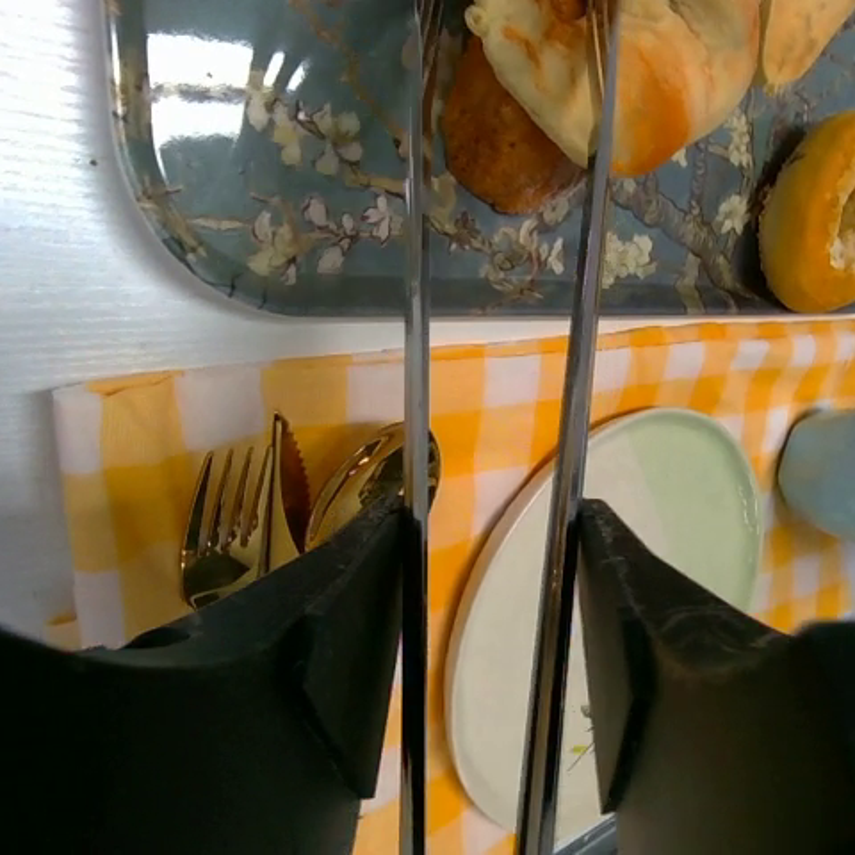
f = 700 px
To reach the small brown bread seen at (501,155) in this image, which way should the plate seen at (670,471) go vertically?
up
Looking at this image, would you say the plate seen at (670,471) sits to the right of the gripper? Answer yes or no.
Yes.
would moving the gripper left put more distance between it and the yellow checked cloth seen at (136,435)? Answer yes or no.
No.
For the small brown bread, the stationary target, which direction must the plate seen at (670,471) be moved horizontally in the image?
left
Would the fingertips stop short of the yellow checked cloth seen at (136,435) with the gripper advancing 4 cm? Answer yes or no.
No.
